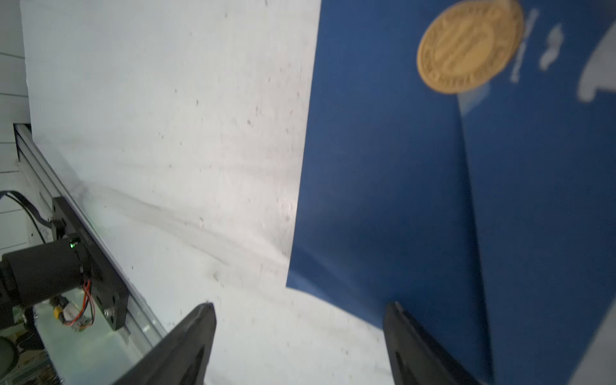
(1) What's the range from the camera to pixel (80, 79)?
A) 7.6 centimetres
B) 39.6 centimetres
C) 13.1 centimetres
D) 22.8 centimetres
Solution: D
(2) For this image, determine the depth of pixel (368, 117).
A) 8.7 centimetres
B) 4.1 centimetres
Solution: A
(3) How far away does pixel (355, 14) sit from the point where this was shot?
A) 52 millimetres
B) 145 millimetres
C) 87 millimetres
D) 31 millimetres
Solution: C
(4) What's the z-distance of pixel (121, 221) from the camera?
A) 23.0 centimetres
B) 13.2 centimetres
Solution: A
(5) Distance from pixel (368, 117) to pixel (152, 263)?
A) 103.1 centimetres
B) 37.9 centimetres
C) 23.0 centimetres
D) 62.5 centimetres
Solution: C
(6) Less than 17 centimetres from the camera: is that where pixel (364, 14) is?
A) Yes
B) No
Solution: A
